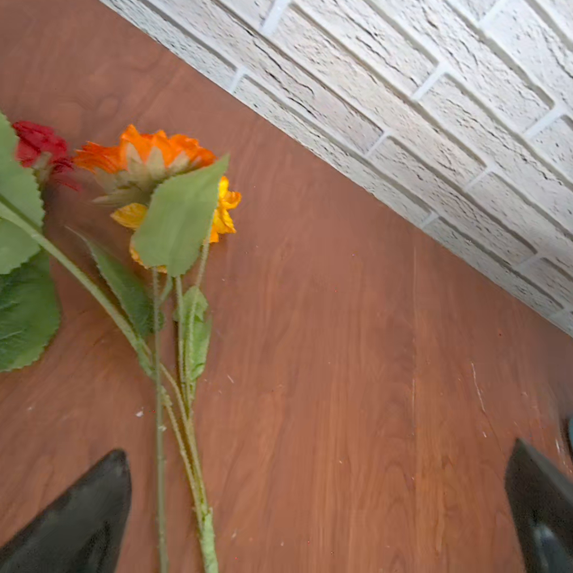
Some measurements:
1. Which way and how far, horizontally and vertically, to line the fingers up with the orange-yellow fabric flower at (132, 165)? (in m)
0.125m to the left and 0.018m up to line up with the orange-yellow fabric flower at (132, 165).
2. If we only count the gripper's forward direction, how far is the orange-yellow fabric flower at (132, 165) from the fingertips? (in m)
About 0.196m.
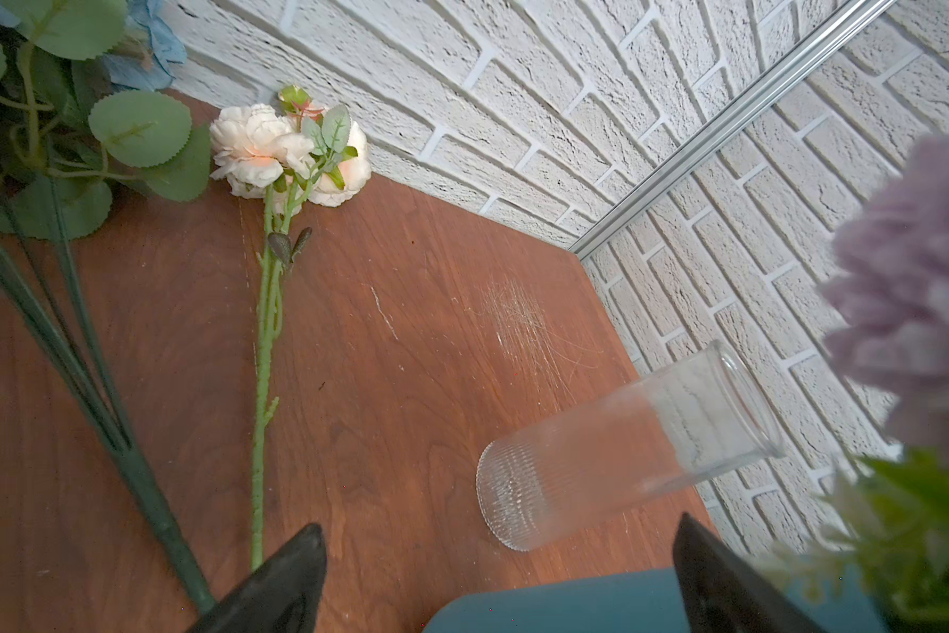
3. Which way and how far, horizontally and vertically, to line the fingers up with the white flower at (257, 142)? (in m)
0.170m to the left and 0.087m up to line up with the white flower at (257, 142).
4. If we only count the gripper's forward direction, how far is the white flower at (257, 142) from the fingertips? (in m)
About 0.224m.
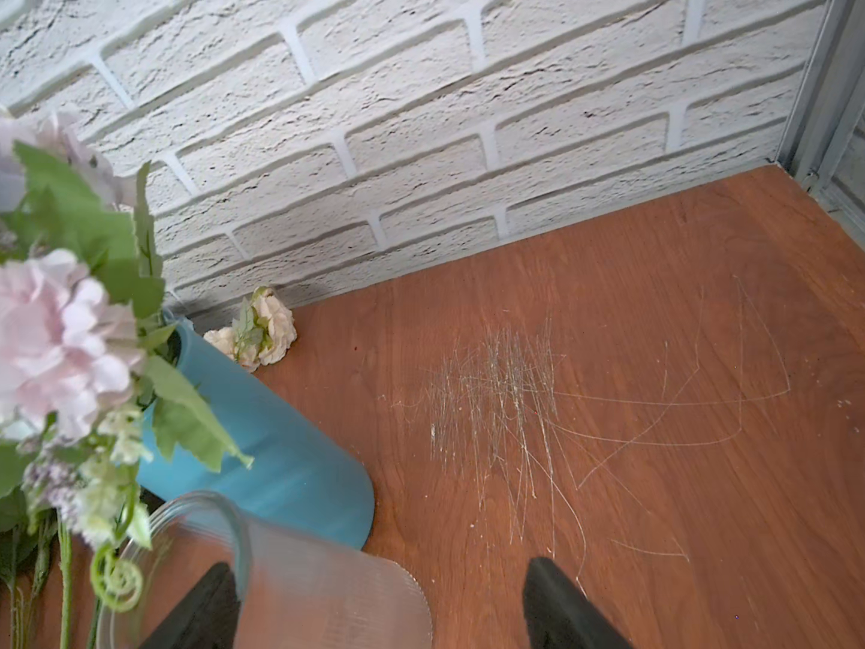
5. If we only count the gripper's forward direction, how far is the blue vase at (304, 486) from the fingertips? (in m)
About 0.136m.
